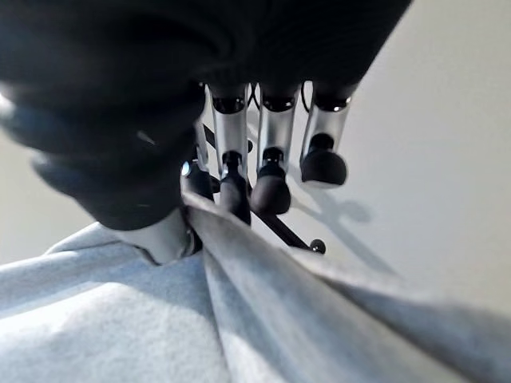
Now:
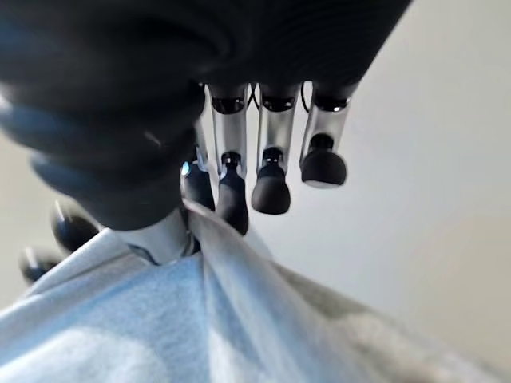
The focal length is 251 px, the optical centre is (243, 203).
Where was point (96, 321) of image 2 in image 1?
hidden
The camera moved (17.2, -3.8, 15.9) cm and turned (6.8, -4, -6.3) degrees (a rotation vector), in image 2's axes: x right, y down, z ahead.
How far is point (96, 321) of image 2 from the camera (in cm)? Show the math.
Same point in image 1: hidden, so can't triangulate
Depth by eye ≈ 10.3 cm
